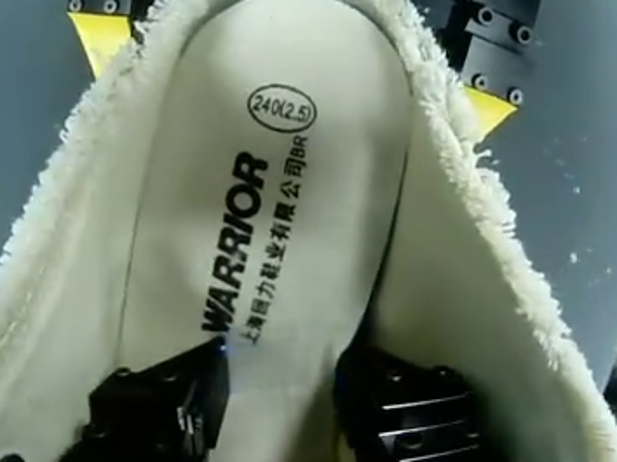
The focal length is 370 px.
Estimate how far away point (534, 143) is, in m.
0.12
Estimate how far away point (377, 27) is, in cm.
8.7
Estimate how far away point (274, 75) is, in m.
0.09
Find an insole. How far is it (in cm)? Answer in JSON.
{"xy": [272, 185], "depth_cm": 9.7}
